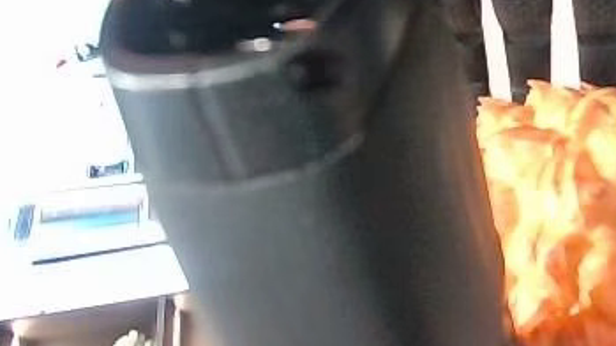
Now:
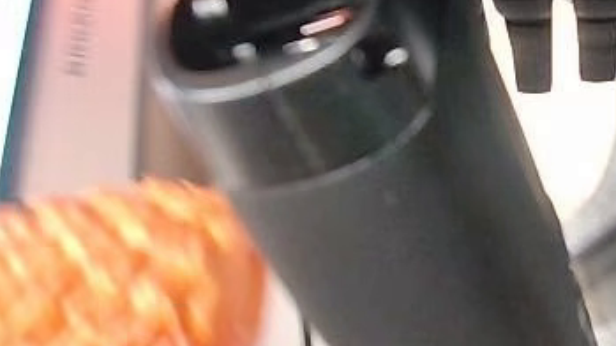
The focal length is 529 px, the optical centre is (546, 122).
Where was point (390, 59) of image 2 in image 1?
moved
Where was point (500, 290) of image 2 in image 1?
on the gripper
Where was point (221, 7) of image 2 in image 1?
on the gripper
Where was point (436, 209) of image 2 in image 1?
on the gripper
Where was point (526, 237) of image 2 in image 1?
on the gripper
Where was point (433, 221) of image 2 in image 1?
on the gripper
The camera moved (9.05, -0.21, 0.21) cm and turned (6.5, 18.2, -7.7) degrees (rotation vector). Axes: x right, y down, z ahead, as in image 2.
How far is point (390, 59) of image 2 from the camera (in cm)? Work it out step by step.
Match in image 1: it moved, so can't triangulate
Estimated depth ≈ 5.6 cm
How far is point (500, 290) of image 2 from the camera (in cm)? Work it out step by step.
Match in image 1: it moves with the camera, so can't triangulate
Estimated depth ≈ 7.6 cm
